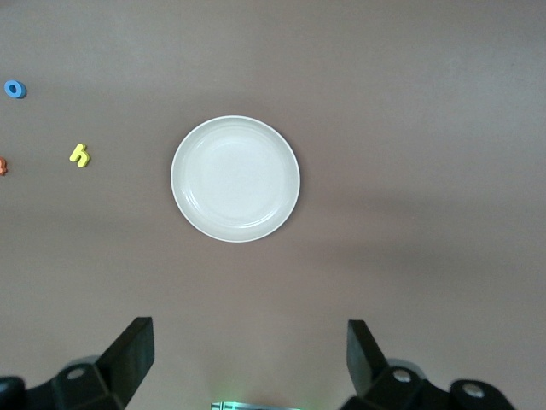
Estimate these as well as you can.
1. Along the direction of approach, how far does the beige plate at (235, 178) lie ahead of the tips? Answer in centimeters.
About 37.5 centimeters.
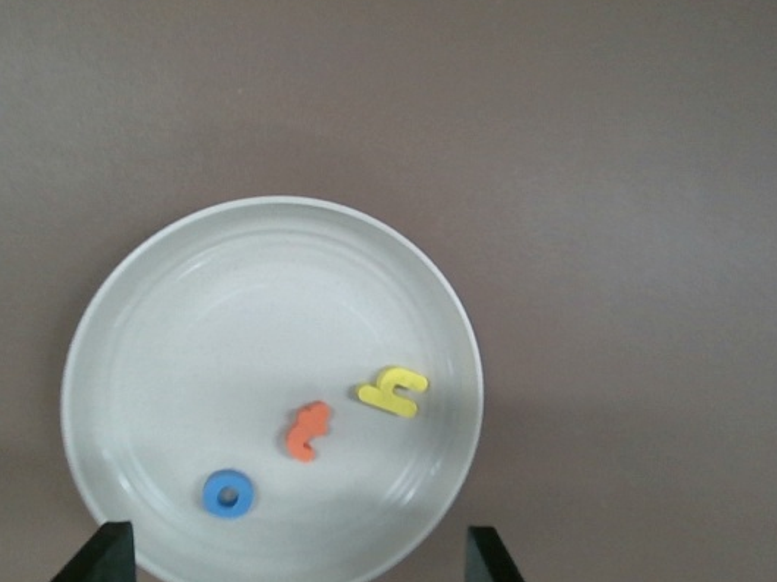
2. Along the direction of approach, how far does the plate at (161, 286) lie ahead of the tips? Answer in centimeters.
About 11.2 centimeters.
